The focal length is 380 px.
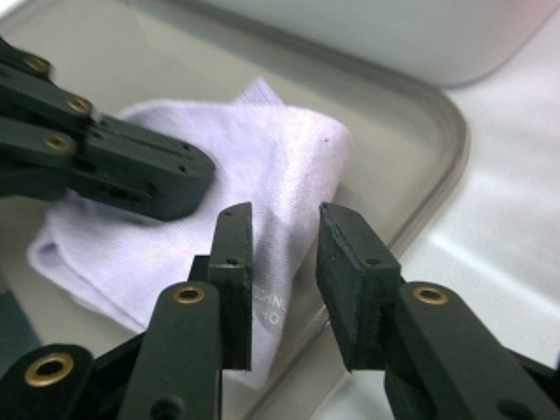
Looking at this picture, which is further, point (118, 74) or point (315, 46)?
point (118, 74)

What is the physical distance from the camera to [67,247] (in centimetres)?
11.9

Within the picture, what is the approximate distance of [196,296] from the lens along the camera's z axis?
0.06 meters

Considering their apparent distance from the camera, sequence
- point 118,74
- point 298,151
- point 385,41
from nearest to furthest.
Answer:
1. point 298,151
2. point 385,41
3. point 118,74

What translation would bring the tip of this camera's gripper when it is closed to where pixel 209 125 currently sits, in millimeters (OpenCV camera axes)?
(-22, -32, 2)

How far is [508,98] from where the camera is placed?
0.508ft

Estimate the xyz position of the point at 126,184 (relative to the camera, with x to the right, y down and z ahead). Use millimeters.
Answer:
(-45, -7, 108)

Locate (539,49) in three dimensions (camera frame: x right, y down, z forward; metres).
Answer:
(0.108, -0.067, 0.166)

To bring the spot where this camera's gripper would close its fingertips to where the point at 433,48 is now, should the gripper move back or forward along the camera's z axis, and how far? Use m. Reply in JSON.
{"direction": "forward", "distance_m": 0.031}

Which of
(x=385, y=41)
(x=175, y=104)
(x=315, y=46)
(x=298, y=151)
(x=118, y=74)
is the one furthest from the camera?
(x=118, y=74)

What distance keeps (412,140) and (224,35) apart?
0.12 metres

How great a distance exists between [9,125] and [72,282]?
53 millimetres

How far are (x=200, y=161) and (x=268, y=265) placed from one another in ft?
0.12

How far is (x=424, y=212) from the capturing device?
13.3 centimetres

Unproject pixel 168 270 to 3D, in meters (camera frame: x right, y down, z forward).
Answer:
(-0.034, 0.018, 0.113)

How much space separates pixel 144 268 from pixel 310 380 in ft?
0.20

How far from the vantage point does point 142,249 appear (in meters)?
0.12

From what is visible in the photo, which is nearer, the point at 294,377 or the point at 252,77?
the point at 294,377

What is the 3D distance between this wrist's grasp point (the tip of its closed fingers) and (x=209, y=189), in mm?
27

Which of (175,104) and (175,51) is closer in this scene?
(175,104)

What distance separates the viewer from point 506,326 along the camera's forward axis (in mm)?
113

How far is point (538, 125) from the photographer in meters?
0.15

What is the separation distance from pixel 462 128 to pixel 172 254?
0.12 metres

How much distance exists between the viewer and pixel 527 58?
16.4 centimetres

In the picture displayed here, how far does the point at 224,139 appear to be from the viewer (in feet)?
0.37

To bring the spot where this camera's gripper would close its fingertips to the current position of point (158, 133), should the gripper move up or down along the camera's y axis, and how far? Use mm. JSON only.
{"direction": "up", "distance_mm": 28}

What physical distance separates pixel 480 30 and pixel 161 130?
0.12 m
